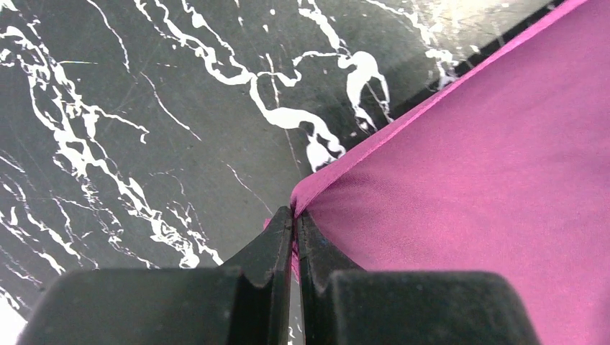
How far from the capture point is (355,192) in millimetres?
163

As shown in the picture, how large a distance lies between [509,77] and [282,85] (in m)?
0.106

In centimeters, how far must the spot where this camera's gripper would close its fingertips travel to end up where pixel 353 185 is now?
3.5

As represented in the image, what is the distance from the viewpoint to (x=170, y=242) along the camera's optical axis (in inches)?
9.22

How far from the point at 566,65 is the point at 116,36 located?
230mm

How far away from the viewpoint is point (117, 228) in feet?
0.804

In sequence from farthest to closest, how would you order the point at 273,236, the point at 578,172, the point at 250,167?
the point at 250,167 → the point at 578,172 → the point at 273,236

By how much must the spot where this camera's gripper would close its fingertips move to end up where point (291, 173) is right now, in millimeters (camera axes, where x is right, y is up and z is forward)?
(-2, 19, 36)

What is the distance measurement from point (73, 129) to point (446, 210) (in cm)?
25.1

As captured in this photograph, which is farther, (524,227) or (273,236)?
(524,227)

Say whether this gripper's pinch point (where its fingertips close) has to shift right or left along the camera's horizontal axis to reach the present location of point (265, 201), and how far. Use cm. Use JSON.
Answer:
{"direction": "left", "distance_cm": 1.9}

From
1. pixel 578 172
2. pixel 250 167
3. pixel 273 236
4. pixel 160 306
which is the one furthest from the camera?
pixel 250 167

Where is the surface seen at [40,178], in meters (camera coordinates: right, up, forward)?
(-0.210, -0.002, 0.249)

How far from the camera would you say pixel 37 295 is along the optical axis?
0.313m

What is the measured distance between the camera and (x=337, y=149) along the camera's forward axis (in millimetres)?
173

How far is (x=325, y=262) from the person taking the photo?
0.082 m

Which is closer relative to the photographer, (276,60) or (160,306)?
(160,306)

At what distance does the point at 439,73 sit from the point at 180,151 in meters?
0.157

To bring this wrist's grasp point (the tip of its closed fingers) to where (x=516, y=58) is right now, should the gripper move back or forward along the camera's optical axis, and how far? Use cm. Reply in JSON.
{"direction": "back", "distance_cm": 2.0}

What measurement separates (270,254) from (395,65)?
0.111 meters

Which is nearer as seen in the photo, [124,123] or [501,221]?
[501,221]

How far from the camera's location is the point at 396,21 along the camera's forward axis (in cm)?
14.2

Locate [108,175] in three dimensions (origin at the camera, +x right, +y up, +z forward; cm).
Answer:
(-14.0, 0.0, 22.7)

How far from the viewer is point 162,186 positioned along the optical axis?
216 millimetres

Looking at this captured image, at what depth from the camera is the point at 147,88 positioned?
191mm

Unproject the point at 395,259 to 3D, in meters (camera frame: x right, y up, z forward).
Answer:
(0.056, -0.049, 0.180)

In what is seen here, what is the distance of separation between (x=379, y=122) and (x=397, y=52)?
3.5cm
